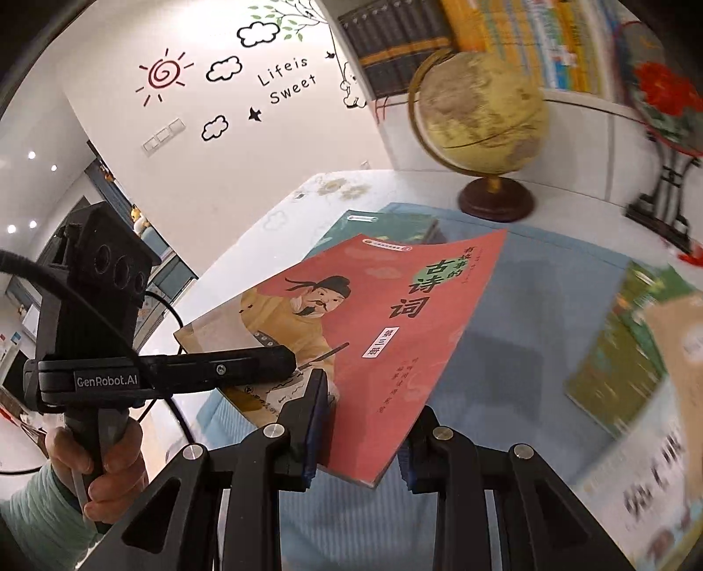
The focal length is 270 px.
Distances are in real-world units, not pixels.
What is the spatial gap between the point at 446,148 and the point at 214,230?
55.67 inches

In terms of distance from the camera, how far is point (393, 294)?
0.181m

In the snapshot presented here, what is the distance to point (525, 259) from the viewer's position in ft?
0.936

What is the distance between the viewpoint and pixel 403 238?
0.349 metres

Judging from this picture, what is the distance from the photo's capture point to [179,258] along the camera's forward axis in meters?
1.307

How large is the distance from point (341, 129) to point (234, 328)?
79.51 inches

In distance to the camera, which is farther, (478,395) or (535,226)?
(535,226)

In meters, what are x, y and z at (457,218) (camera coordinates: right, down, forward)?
(0.158, -0.141, 0.378)

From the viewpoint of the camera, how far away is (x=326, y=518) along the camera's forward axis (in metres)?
0.194

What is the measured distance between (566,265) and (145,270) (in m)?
0.430

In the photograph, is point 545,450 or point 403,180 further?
point 403,180

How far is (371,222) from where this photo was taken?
401mm

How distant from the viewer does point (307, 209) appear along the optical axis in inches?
24.77

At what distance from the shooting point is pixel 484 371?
0.229 metres

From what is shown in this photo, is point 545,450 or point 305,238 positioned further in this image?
point 305,238

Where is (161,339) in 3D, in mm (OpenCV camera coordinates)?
(-475, 70, 541)

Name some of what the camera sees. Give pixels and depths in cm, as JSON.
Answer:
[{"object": "red poetry book", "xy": [385, 333], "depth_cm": 14.7}, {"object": "blue cloth", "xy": [527, 308], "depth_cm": 24.8}]

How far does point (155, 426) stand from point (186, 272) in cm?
128.6
